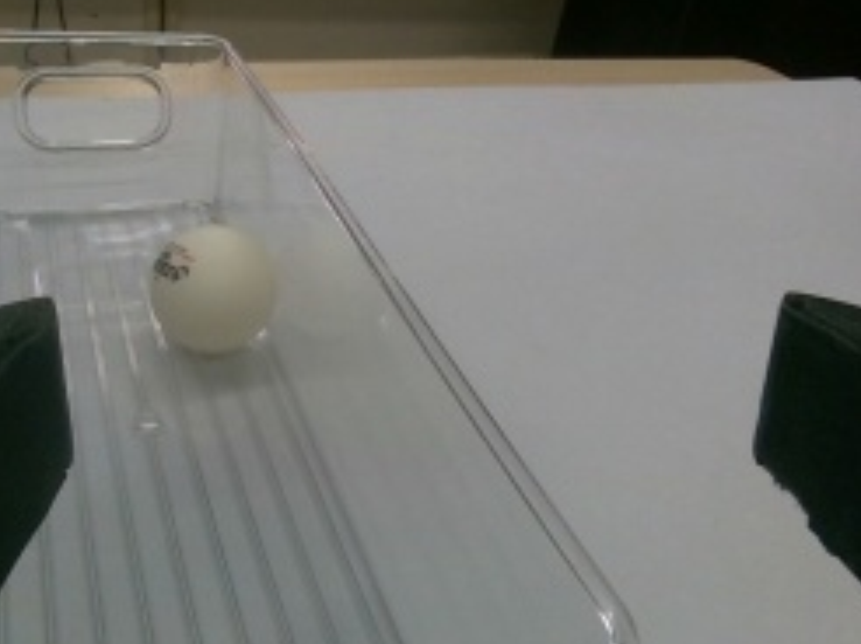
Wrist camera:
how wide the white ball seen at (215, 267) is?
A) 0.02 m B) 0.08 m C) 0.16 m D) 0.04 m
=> D
